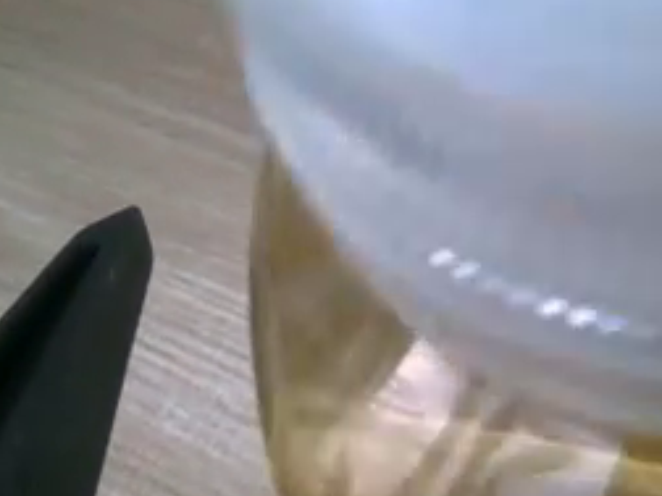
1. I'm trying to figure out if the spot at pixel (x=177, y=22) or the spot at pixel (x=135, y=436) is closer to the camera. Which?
The spot at pixel (x=135, y=436) is the nearer one.
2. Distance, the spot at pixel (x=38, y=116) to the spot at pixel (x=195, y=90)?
Looks like 5.4 cm.
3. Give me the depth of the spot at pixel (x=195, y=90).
Maybe 28.2 cm.
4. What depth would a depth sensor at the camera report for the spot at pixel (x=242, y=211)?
25.0 cm or so.
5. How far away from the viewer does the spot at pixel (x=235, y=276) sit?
That's 23.9 cm.
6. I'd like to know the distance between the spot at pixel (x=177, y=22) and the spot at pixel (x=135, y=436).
Close to 15.0 cm.
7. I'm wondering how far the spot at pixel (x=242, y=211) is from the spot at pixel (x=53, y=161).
They're about 7.0 cm apart.
